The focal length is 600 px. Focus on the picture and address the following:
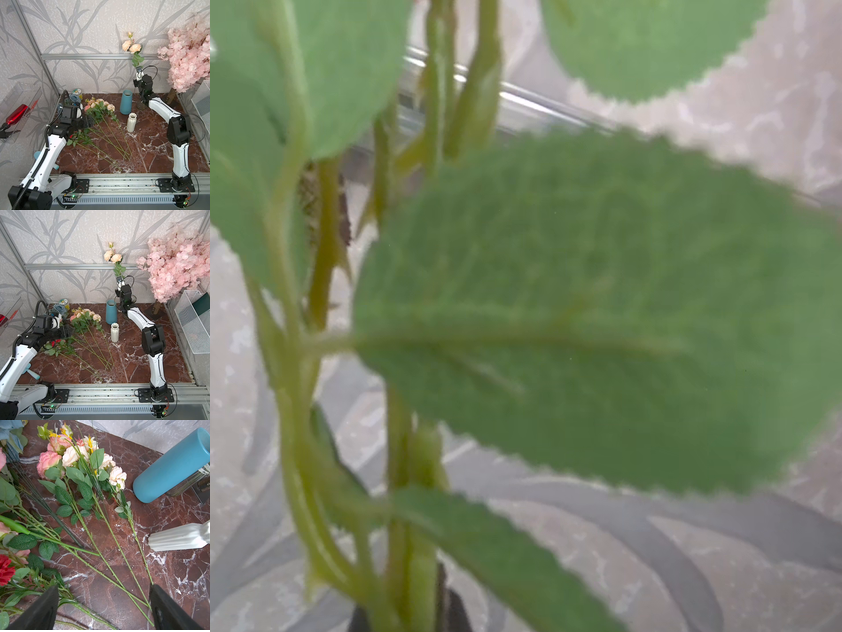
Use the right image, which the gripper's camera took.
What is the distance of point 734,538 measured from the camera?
0.340 m

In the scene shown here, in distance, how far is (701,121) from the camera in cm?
23.8

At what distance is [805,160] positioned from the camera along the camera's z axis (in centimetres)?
25.2

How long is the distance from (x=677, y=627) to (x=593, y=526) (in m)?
0.087

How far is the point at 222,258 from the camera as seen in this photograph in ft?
0.742

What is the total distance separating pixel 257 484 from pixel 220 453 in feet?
0.079

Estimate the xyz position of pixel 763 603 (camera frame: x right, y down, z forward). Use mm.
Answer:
(121, 143, 365)

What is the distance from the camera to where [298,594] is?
31.2 centimetres

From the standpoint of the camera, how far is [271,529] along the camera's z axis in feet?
0.955

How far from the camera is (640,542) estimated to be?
33.3 centimetres

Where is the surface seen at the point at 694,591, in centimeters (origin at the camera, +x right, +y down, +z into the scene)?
(8.4, 13.5, 35.4)

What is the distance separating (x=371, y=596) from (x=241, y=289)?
0.627 feet

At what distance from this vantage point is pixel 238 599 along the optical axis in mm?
306

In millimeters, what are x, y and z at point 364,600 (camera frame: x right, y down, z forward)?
(-21, 34, 77)

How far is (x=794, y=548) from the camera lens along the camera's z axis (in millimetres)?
349
